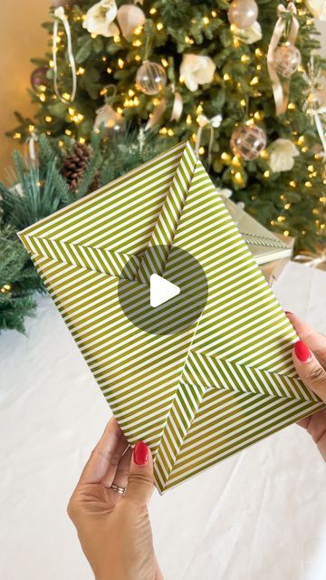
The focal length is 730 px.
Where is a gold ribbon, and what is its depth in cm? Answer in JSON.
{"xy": [209, 126], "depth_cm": 143.2}
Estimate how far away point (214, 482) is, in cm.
95.7
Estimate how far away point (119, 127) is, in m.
1.480
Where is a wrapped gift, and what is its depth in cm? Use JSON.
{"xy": [263, 243], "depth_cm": 113.5}
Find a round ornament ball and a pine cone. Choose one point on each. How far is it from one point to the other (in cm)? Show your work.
Round ornament ball: pixel (248, 141), depth ≈ 141.0 cm
Pine cone: pixel (75, 164), depth ≈ 128.7 cm
Offset across the image ≈ 32.6 cm
Depth offset = 141.0 − 128.7 = 12.3 cm
Distance = √(offset across the image² + depth offset²) = √(32.6² + 12.3²) = 34.8 cm
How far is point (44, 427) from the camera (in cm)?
101.6
